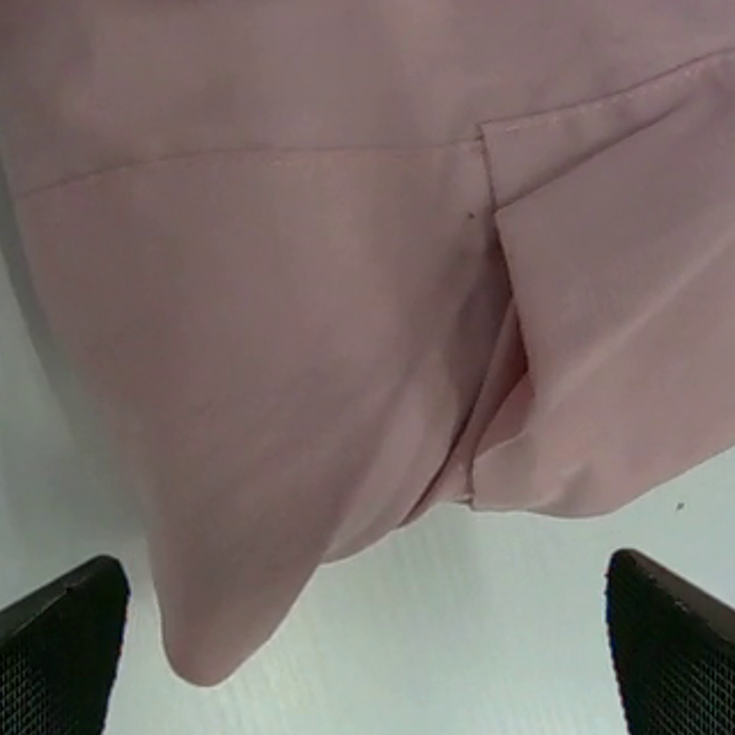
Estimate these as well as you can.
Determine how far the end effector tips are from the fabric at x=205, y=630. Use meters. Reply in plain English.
Looks like 0.035 m.
